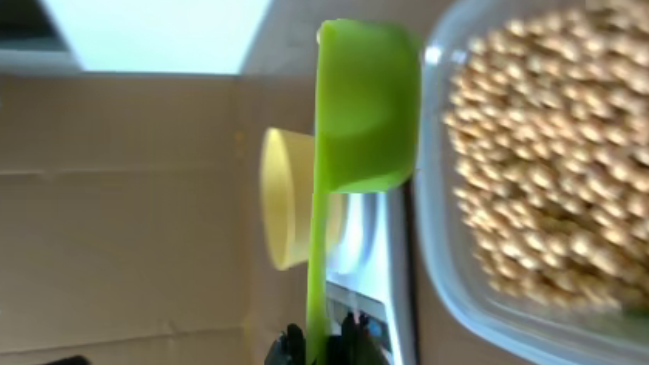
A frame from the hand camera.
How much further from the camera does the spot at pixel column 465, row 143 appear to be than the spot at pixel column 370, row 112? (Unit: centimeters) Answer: 7.7cm.
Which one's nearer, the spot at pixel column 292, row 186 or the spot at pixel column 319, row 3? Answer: The spot at pixel column 292, row 186.
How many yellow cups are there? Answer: Just one.
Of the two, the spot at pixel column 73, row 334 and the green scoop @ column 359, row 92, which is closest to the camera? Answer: The green scoop @ column 359, row 92.
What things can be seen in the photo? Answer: A green scoop, a yellow cup, a scale-like silver device, a clear container of tan bean-like pieces, cardboard and dark gripper tips.
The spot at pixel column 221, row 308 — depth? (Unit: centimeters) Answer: 116.5cm.
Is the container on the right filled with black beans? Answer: No, the bean-like pieces in that container are golden tan.
